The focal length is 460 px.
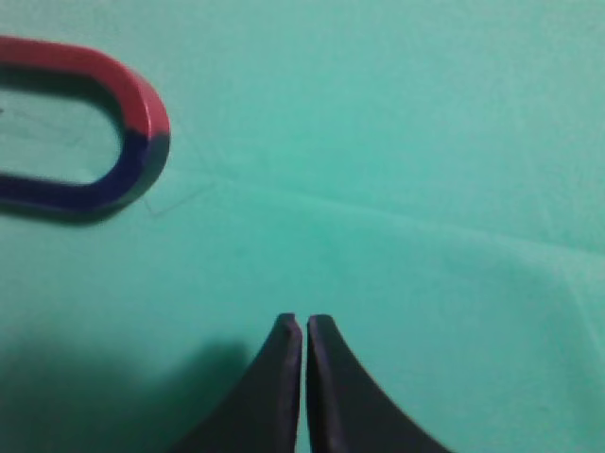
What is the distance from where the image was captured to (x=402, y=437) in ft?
0.21

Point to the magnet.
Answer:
(146, 151)

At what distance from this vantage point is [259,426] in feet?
0.22
